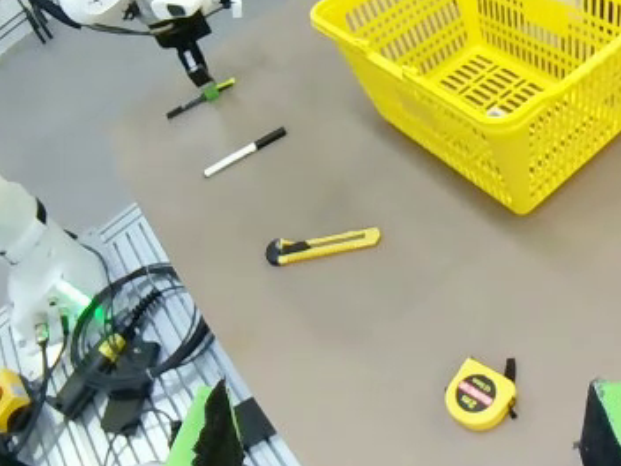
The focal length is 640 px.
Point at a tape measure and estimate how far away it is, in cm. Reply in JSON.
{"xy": [478, 394], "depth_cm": 57.4}
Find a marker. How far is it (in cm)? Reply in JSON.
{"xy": [263, 142], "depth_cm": 91.4}
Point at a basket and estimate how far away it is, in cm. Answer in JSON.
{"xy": [498, 50], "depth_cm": 89.4}
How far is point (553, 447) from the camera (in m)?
0.55
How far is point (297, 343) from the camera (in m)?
0.69
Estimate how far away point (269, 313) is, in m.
0.72
